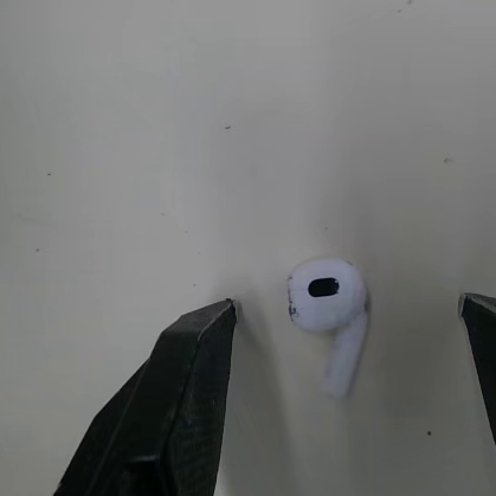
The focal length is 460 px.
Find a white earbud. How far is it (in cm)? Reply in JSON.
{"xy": [326, 288], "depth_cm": 9.9}
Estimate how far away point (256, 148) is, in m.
0.100
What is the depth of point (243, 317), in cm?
10.3
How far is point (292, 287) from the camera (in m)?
0.100
